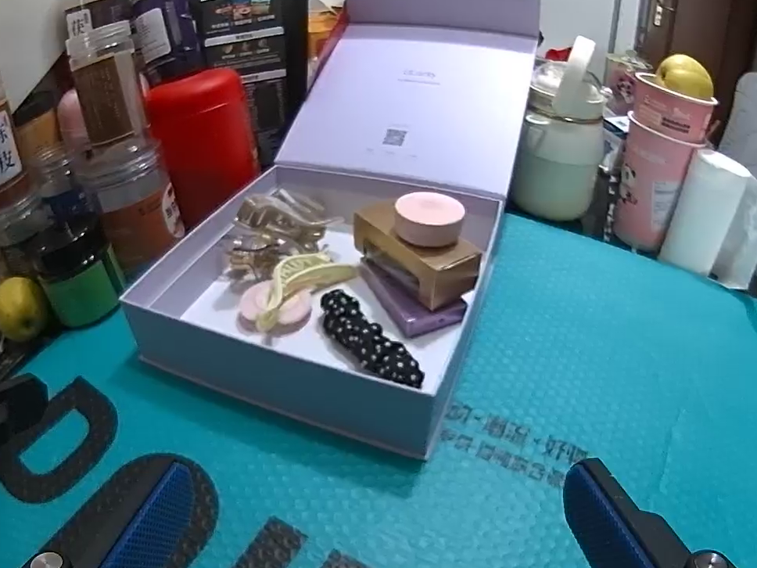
With pixel x increasing to the right, is the white roll's x-coordinate minus the image centre's x negative or positive? -> positive
Which way, left or right, would the white roll travel in the picture if someone kicked it straight at the mint kettle? -> left
Using the usual image convention with the origin at the top-left corner, which has a smaller row index: the black beaded clip or the mint kettle? -> the mint kettle
